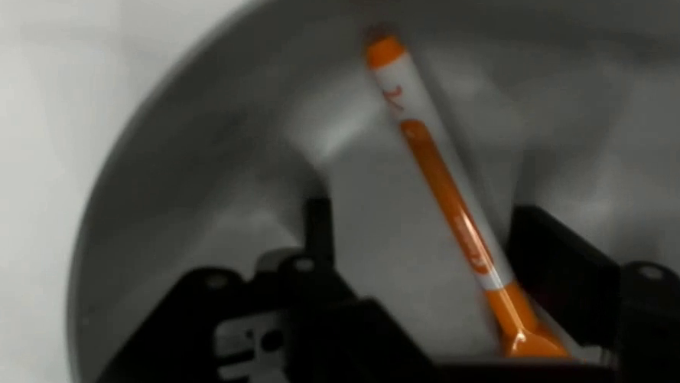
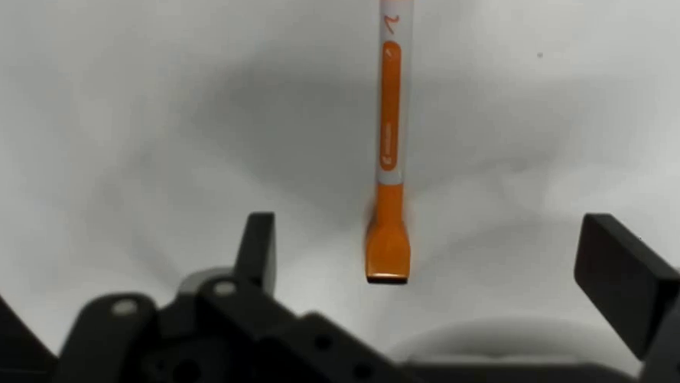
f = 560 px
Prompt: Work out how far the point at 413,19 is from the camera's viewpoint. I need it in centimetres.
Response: 20.1 centimeters

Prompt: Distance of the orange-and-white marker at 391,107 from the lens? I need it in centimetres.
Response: 21.2 centimeters

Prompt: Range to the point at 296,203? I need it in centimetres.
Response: 23.2 centimeters

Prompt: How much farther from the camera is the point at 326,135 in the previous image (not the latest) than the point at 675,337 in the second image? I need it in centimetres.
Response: 5.2 centimeters

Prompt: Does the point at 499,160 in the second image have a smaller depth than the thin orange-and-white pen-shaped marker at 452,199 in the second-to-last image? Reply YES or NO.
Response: NO

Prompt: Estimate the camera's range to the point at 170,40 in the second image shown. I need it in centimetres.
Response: 20.4 centimeters

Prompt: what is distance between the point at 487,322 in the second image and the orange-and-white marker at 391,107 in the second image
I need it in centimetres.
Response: 11.1 centimeters

